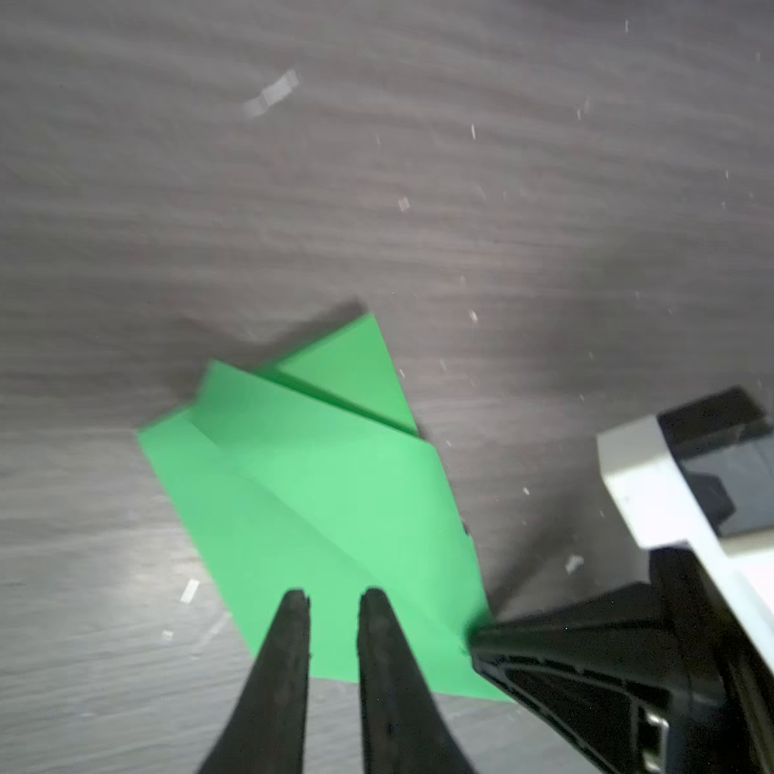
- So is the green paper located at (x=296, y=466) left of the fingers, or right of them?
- Left
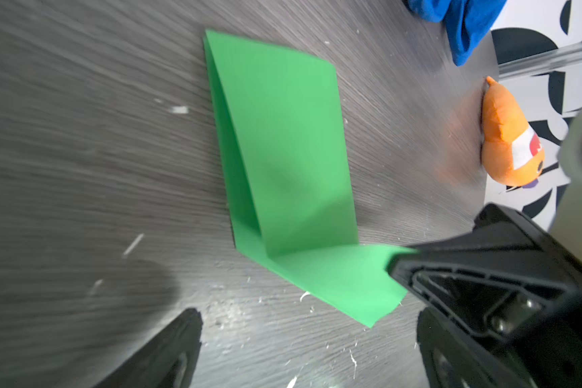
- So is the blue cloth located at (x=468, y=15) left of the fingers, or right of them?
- Right
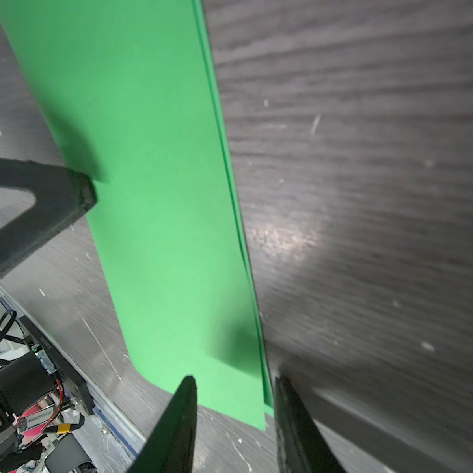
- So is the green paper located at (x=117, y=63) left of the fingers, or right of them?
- Left
